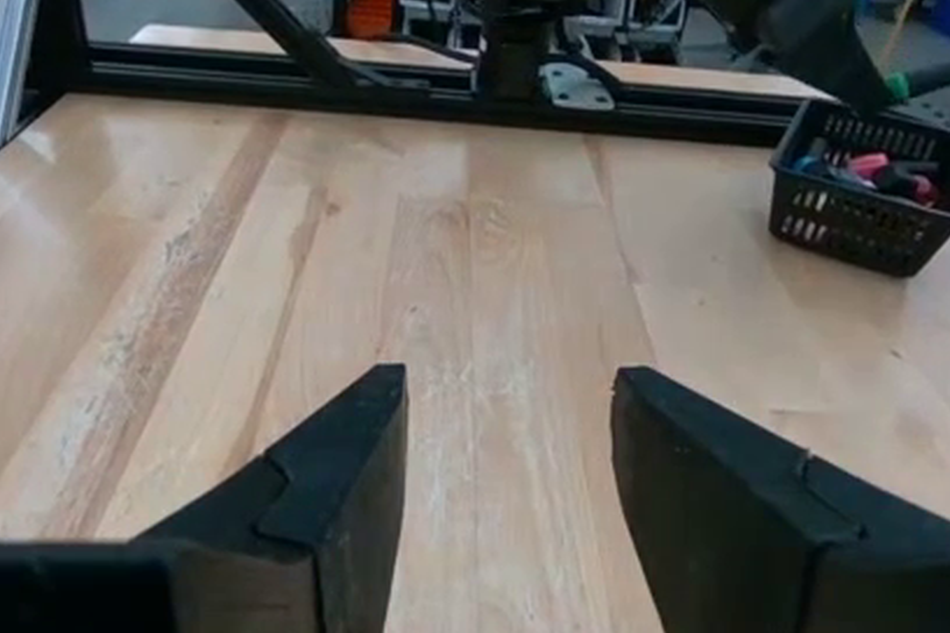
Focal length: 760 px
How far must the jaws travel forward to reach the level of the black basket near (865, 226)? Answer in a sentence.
For the fingertips to be even with the black basket, the arm must advance 33 centimetres.
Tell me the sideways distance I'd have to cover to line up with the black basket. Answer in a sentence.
The arm's lateral step to align the jaws with the black basket is 24 centimetres to the right.
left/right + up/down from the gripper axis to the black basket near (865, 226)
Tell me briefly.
It's 24 centimetres to the right and 8 centimetres down.
